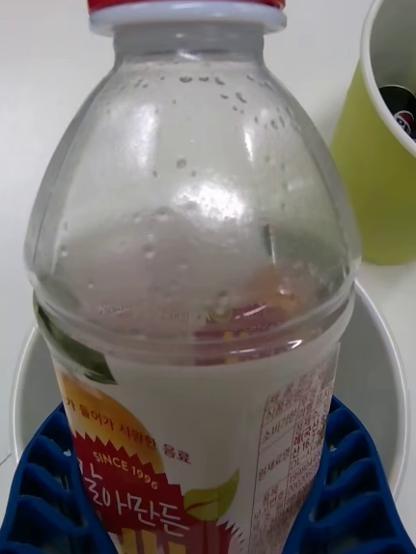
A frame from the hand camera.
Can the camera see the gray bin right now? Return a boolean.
true
